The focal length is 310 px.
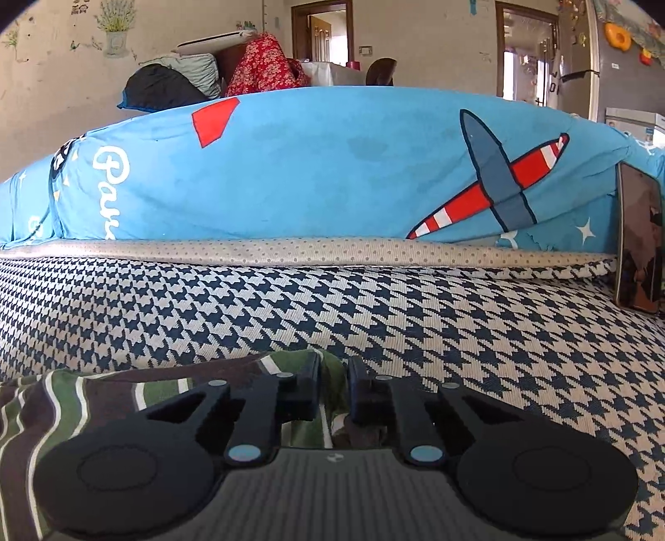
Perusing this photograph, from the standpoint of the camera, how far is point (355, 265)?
28.1cm

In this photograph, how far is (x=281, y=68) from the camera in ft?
3.308

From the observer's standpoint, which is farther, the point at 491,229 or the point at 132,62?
the point at 132,62

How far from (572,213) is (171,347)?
0.395 meters

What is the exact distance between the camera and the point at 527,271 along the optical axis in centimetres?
25.4

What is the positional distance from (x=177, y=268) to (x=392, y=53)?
3837 mm

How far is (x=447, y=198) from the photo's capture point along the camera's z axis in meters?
0.275

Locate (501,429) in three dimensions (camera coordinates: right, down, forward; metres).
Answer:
(0.039, 0.033, 0.059)

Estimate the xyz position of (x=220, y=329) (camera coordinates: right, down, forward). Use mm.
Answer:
(-85, 30, 219)

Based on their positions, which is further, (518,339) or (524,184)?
(524,184)

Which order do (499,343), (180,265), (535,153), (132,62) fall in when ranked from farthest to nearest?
(132,62) → (180,265) → (535,153) → (499,343)

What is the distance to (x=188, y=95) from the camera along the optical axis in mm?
1128

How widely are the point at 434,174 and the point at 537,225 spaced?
120mm

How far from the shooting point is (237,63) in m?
1.038

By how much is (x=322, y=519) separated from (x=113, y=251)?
411mm

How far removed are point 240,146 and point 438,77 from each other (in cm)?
362.0

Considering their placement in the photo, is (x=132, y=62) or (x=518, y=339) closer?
(x=518, y=339)

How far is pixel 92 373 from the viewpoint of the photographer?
181 mm

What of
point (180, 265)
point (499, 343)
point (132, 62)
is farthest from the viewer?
point (132, 62)

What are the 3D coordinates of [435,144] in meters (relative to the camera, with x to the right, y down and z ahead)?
(0.096, -0.138, 0.262)

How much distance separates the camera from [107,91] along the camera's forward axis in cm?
107.1

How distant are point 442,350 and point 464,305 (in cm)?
5.5

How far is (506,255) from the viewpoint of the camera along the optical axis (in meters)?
0.263
